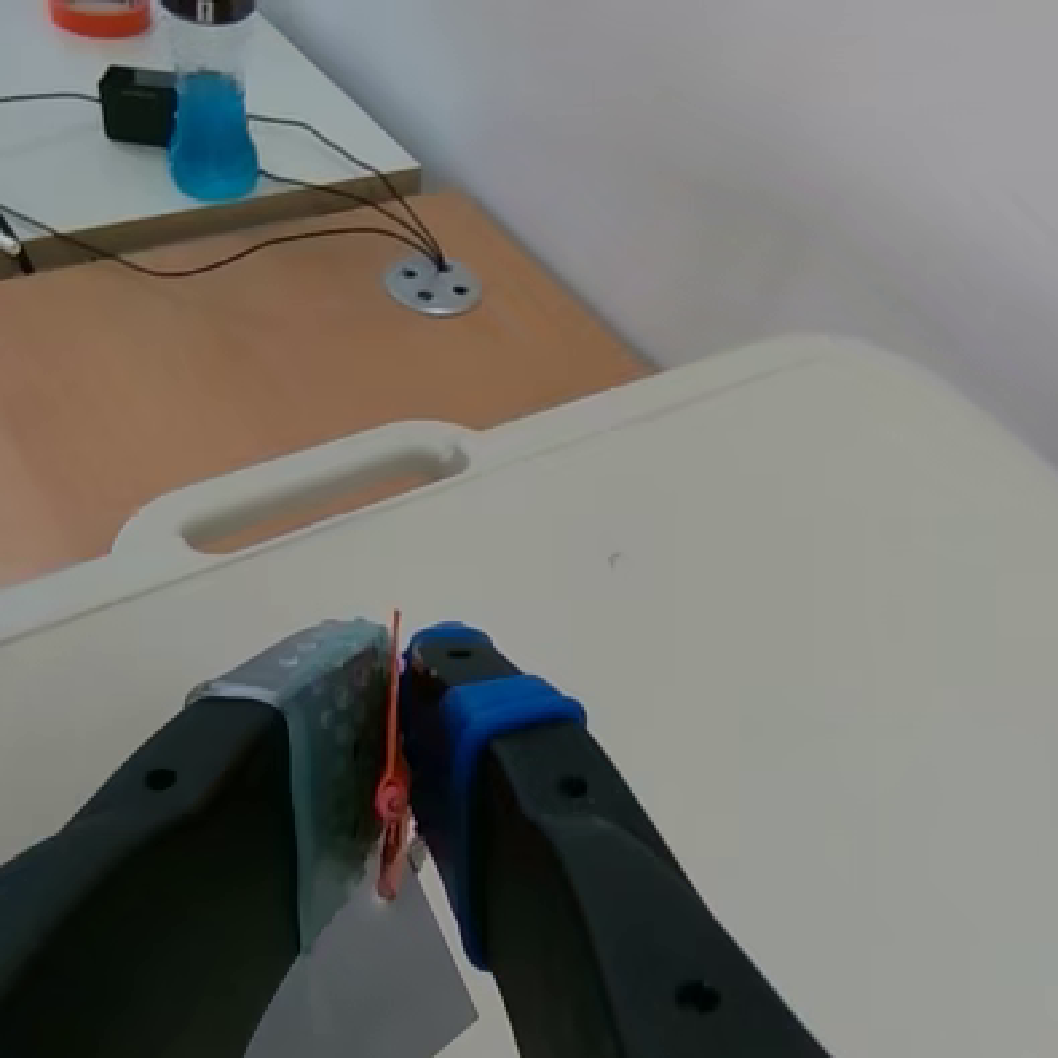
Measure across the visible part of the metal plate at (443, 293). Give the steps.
Real size ≈ 7.2 cm
Edges: (384, 278), (479, 294)
Apparent size = sqrt((479 - 384)^2 + (294 - 278)^2) = 96 px
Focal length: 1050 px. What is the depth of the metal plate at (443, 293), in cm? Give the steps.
Depth = focal length * real size / apparent size = 1050 * 7.2 / 96 = 78.8 cm
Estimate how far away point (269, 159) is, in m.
0.848
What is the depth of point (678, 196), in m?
0.705
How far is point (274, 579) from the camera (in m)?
0.317
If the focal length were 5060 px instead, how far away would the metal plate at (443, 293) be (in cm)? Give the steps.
Depth = focal length * real size / apparent size = 5060 * 7.2 / 96 = 379.5 cm
